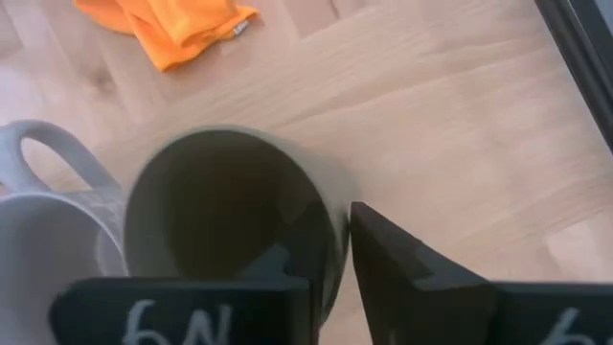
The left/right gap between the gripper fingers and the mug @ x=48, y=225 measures 6.5 in to the left.
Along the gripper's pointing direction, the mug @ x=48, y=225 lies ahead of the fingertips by 2.6 in.
